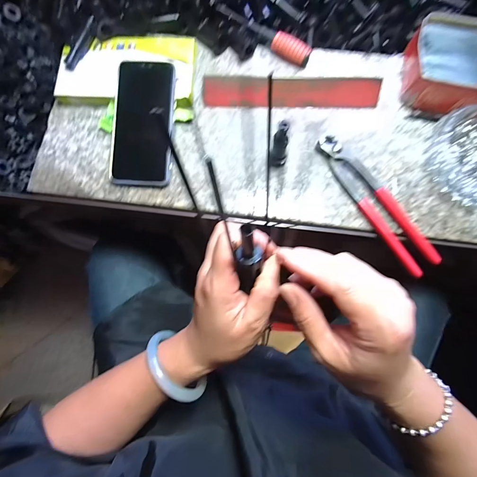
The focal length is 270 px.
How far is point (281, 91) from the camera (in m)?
0.37
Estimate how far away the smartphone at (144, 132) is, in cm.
34.4
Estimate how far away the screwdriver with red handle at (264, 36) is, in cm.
37.9
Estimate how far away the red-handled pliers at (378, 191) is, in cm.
33.1
